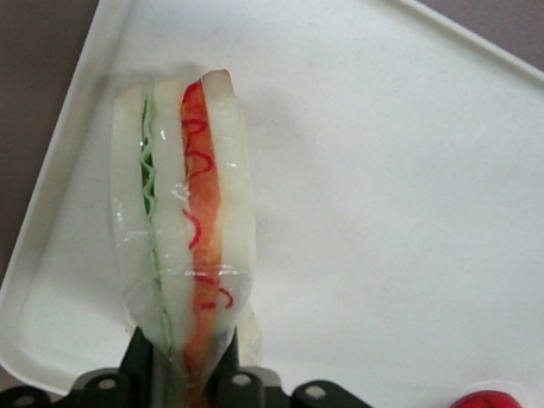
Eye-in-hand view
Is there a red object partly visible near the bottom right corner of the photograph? Yes, a red object is partly visible near the bottom right corner.
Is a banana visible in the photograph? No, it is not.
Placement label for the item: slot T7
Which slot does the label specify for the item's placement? Slot T7
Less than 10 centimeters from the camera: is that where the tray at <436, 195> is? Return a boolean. false
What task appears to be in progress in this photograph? Picking up or placing a wrapped sandwich
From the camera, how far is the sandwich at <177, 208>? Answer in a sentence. From the look of it, the sandwich at <177, 208> is 13.4 centimeters from the camera.
